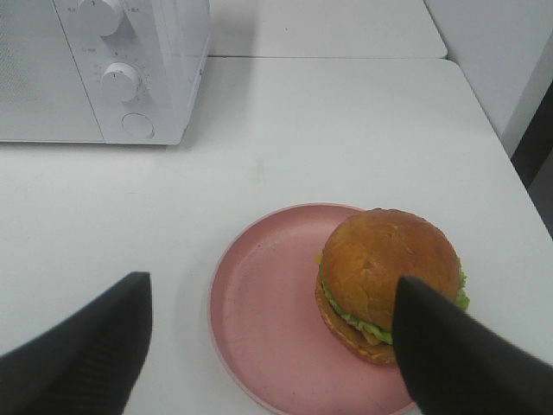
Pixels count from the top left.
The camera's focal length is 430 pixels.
Q: How deep is the white microwave located at [97, 71] relative to the fingertips, in the gripper's pointing direction? Report lengths in centimeters.
A: 37.6
Q: How deep is the burger located at [378, 245] relative to the fingertips, in the gripper's pointing direction? Report lengths in centimeters.
A: 18.0
Q: How deep is the pink plate located at [275, 345] relative to the fingertips, in the gripper's pointing direction? Report lengths in centimeters.
A: 19.2
Q: How deep is the timer knob located at [119, 82] relative to the fingertips, in the gripper's pointing direction? Report lengths in centimeters.
A: 36.1
Q: How deep is the round button located at [100, 16] relative to the fingertips, in the gripper's pointing direction? Report lengths in centimeters.
A: 33.1
Q: To line the hand up with the round button located at [100, 16], how far left or right, and how far up or down? Report lengths in centimeters. Positive means left and up.
A: (15.4, 7.9)
Q: The white microwave located at [97, 71]: does the gripper go up or down in its camera picture to point straight at it?
A: up
Q: Should the TCP slide left or right to align with the burger located at [378, 245]?
A: right
